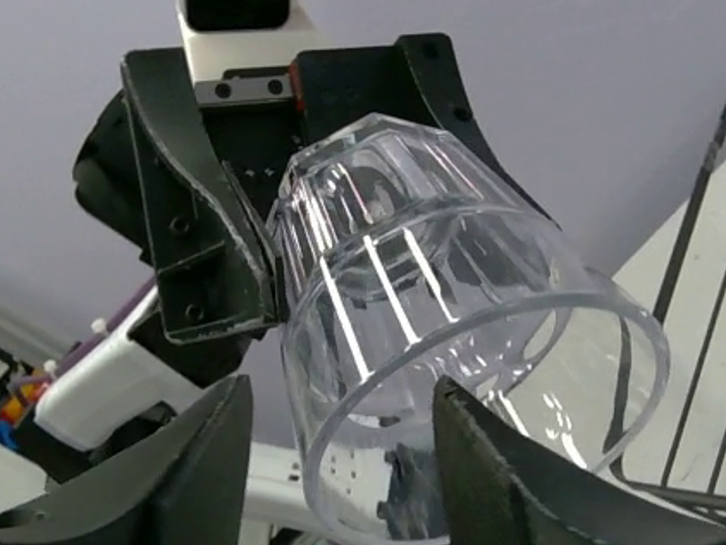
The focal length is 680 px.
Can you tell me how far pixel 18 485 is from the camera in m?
2.972

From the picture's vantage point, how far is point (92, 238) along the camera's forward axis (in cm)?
73.5

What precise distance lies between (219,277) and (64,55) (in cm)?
55.0

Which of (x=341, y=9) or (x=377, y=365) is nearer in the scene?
(x=377, y=365)

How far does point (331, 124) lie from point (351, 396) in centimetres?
13.7

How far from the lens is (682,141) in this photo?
0.684 meters

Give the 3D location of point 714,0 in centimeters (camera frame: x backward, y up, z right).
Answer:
(-62.7, 24.8, 32.1)

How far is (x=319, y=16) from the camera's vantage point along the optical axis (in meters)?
0.639

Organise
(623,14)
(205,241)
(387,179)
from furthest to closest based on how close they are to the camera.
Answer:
(623,14) → (205,241) → (387,179)

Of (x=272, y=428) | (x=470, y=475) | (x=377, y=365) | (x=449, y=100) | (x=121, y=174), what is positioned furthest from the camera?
(x=272, y=428)

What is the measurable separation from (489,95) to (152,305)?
41.5 cm

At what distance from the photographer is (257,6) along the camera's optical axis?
0.853ft

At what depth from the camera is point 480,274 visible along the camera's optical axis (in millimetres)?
141

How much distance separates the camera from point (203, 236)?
0.217m

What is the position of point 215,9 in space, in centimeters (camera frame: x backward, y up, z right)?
(-25.5, 9.9, -5.5)

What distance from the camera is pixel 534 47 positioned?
2.126 feet

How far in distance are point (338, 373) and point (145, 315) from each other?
292 millimetres

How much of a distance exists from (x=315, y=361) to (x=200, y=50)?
15.9 cm

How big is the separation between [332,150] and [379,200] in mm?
28

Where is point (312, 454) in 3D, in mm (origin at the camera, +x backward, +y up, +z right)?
(-139, -38, -11)

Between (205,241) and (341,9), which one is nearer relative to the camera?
(205,241)

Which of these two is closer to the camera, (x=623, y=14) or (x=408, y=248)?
(x=408, y=248)

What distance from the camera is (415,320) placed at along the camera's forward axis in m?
0.134
